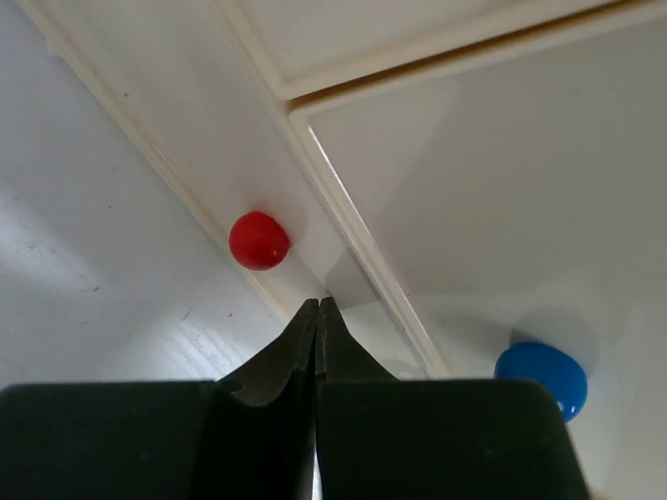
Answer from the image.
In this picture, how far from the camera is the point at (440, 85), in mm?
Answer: 68 mm
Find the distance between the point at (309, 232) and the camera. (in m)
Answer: 0.124 m
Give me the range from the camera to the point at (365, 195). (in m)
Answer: 0.096 m
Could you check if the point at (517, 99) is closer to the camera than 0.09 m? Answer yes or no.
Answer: yes
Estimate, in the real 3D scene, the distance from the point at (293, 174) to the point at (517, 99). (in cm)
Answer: 6.0 cm
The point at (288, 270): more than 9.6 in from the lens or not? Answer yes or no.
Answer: no
